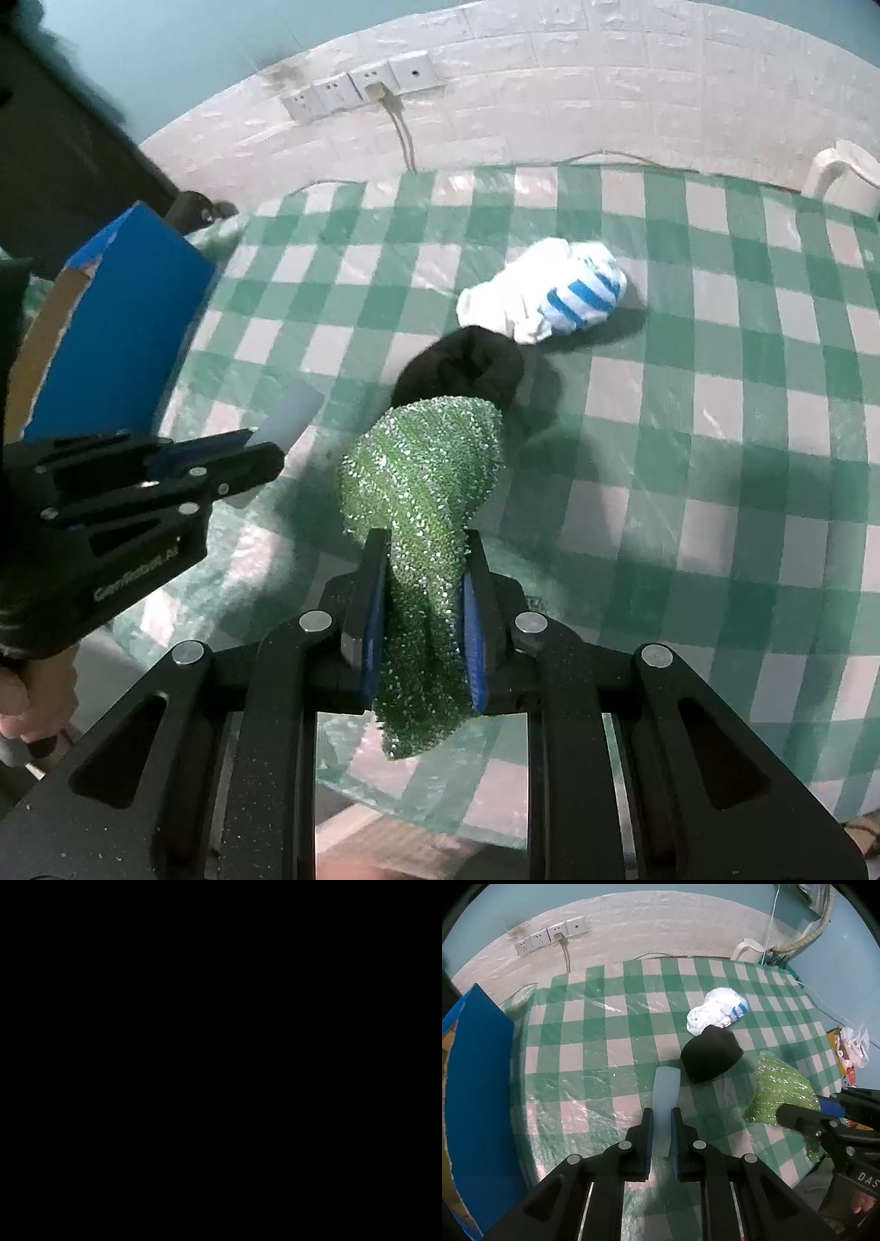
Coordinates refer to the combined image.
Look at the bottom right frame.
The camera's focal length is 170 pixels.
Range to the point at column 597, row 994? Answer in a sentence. The camera is separated from the point at column 597, row 994 by 8.4in.
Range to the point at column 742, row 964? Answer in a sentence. The camera is separated from the point at column 742, row 964 by 10.4in.
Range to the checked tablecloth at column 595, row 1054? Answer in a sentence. The camera is separated from the checked tablecloth at column 595, row 1054 by 7.4in.
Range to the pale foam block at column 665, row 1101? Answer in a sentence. The camera is separated from the pale foam block at column 665, row 1101 by 5.0in.
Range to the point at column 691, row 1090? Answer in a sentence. The camera is separated from the point at column 691, row 1090 by 7.7in.
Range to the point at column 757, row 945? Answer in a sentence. The camera is separated from the point at column 757, row 945 by 22.4in.
